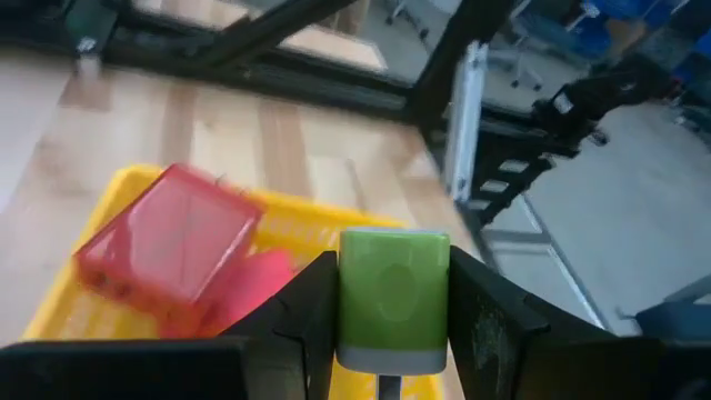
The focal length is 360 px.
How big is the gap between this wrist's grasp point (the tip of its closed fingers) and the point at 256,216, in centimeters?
7.2

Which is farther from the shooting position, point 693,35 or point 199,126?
point 693,35

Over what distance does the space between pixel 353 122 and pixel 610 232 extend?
2371 mm

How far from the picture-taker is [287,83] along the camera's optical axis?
1.153ft

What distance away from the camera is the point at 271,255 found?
189 mm

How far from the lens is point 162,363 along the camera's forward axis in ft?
0.113

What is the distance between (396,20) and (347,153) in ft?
10.459

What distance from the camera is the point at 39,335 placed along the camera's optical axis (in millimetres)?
115

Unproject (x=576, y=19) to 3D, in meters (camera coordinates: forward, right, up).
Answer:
(3.227, 1.979, 1.672)

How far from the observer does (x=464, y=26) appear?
0.339 metres

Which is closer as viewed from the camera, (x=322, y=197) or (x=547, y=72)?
(x=322, y=197)

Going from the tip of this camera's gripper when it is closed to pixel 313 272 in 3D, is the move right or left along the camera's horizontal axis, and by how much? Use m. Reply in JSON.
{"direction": "left", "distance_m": 0.021}

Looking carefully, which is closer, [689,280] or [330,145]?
[330,145]

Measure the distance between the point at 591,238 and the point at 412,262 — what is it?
2357mm

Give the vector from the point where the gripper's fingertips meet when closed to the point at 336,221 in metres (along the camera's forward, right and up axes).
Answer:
(0.099, -0.023, 0.009)

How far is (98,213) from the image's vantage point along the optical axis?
149 millimetres

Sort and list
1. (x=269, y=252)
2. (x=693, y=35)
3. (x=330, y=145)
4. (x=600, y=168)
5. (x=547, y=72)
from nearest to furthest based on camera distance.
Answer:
(x=269, y=252)
(x=330, y=145)
(x=693, y=35)
(x=600, y=168)
(x=547, y=72)

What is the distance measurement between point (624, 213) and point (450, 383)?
109.82 inches

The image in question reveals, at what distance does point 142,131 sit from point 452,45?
288 mm

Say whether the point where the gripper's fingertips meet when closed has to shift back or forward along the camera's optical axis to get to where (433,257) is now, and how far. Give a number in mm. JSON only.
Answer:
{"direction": "back", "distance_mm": 21}

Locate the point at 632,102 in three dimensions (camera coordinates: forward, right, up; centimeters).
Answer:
(43.6, 33.7, 12.4)

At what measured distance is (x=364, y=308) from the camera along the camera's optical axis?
0.088 m

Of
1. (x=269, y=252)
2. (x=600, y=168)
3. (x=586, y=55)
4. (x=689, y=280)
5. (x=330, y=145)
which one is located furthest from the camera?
(x=586, y=55)

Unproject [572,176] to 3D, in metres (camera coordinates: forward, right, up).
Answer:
(2.493, 1.499, 0.192)

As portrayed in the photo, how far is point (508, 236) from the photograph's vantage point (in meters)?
1.767

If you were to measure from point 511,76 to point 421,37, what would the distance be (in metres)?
0.978

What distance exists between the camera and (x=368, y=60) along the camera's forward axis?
0.484m
